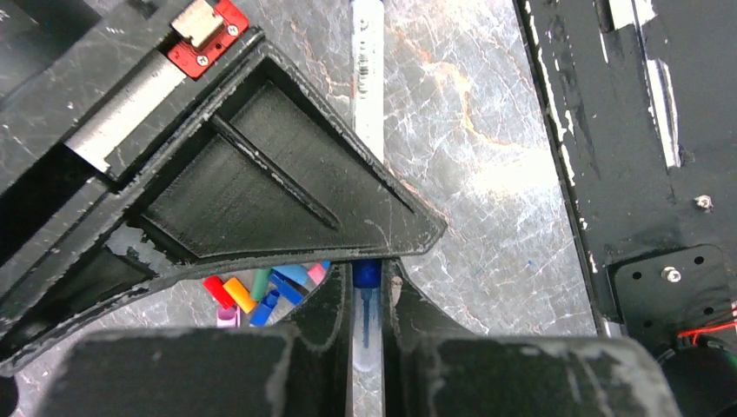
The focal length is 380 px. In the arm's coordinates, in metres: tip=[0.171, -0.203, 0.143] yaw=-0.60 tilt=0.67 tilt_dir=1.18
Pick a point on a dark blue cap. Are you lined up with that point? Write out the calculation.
Dark blue cap: pixel (366, 274)
Where the gripper would land if lowered straight down: (400, 192)
Error right in the picture ≈ 0.003 m
Error up in the picture ≈ 0.002 m
Picture right, in the arm's axes = (cos(yaw), sin(yaw)) = (cos(-0.60), sin(-0.60)) = (0.825, -0.565)
Picture up, in the arm's axes = (-sin(yaw), cos(yaw)) = (0.565, 0.825)
Move = error right × picture right + error up × picture up = 0.003 × (0.825, -0.565) + 0.002 × (0.565, 0.825) = (0.004, 0.000) m
Goal = tip + move = (0.171, -0.203) + (0.004, 0.000) = (0.175, -0.203) m
Length of the move = √(0.004² + 0.000²) = 0.004 m
Lined up (within 0.02 m)? 0.004 < 0.02, so yes
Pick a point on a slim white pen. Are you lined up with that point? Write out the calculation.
Slim white pen: pixel (368, 78)
Where the gripper would land if lowered straight down: (400, 192)
Error right in the picture ≈ 0.000 m
Error up in the picture ≈ 0.067 m
Picture right, in the arm's axes = (cos(yaw), sin(yaw)) = (cos(-0.60), sin(-0.60)) = (0.825, -0.565)
Picture up, in the arm's axes = (-sin(yaw), cos(yaw)) = (0.565, 0.825)
Move = error right × picture right + error up × picture up = 0.000 × (0.825, -0.565) + 0.067 × (0.565, 0.825) = (0.038, 0.055) m
Goal = tip + move = (0.171, -0.203) + (0.038, 0.055) = (0.209, -0.148) m
Length of the move = √(0.038² + 0.055²) = 0.067 m
Lined up (within 0.02 m)? 0.067 ≥ 0.02, so no
